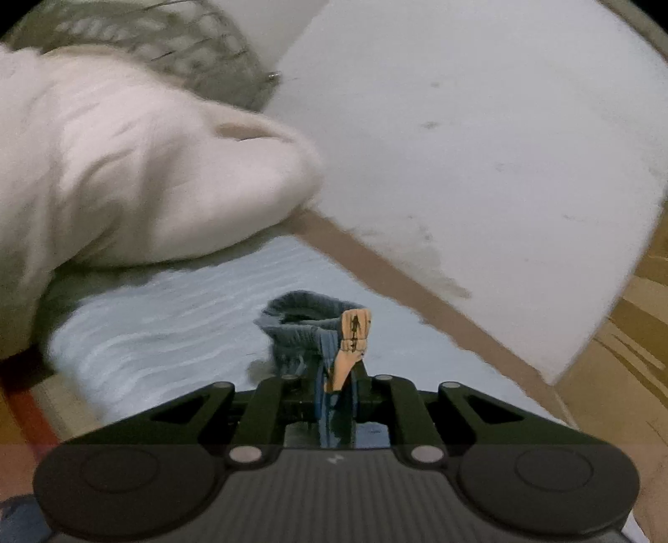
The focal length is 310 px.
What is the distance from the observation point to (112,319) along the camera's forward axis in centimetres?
20.3

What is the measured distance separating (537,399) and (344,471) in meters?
1.231

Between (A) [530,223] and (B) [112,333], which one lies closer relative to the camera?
(B) [112,333]

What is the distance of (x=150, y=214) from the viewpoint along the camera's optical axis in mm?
258

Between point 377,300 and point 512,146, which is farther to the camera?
point 512,146

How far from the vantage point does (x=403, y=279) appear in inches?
52.14

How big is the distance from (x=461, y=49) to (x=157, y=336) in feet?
6.202

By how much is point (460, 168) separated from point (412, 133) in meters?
0.306

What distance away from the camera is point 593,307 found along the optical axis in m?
1.267

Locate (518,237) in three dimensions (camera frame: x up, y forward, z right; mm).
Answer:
(264, 1356, 908)

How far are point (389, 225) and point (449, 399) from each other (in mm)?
1526

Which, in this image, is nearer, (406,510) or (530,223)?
(406,510)

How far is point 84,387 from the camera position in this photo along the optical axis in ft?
0.495

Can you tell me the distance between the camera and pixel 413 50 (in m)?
1.309

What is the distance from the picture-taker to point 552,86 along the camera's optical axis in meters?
1.112

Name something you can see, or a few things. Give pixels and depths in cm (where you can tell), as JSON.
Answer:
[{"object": "cream duvet", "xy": [125, 175], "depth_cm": 18.7}, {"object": "pants", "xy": [318, 330]}]

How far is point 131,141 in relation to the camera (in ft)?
0.618

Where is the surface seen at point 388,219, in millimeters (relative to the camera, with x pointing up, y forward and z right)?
(361, 1546, 259)
